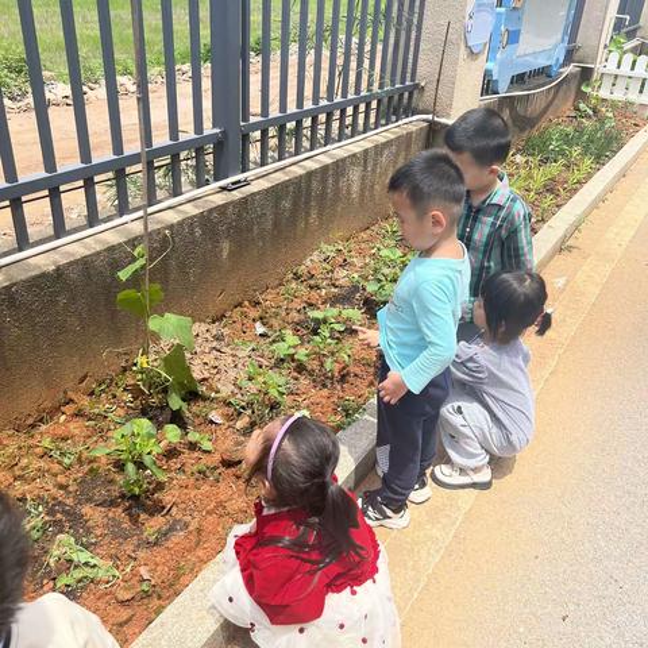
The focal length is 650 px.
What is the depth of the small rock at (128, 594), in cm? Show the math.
Endpoints: (114, 592), (138, 592)
Physical span ≈ 7.7 cm
Apparent span = 138 − 114 = 24 px
Distance from the camera = focal length × physical span ÷ apparent span = 650 × 7.7 ÷ 24 = 208.5 cm
